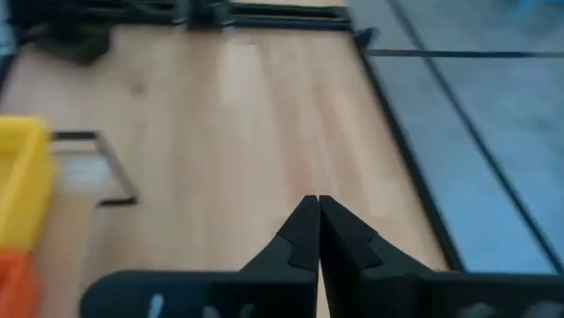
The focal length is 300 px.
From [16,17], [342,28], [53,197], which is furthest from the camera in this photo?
[342,28]

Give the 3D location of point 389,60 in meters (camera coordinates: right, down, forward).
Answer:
(0.780, -0.720, 2.123)

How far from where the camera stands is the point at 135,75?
0.587m

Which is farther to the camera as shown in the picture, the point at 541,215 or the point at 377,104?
the point at 541,215

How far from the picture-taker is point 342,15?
78.1cm

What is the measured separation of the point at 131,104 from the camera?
548 mm

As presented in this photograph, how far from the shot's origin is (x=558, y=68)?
7.901 ft

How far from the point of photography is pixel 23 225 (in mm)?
240

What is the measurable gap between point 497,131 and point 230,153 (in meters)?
2.018

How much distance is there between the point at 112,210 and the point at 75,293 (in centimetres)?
20.2

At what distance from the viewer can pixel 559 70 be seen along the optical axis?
2395 millimetres

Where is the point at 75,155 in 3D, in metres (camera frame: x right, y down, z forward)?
(-0.228, -0.004, 0.325)

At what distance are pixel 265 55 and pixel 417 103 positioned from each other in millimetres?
1545

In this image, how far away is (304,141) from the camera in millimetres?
570

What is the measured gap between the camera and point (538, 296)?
0.032 meters

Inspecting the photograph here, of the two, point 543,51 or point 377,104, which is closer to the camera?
point 377,104

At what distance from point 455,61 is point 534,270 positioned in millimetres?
1568

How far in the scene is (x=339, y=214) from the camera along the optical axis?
84 mm

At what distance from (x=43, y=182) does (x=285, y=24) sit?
629 millimetres

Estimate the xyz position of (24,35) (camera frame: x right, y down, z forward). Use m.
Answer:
(-0.507, -0.243, 0.578)

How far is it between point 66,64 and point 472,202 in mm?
1788

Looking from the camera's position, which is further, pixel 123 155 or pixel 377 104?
pixel 377 104

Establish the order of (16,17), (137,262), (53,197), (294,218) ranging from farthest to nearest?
(16,17) > (137,262) > (53,197) > (294,218)
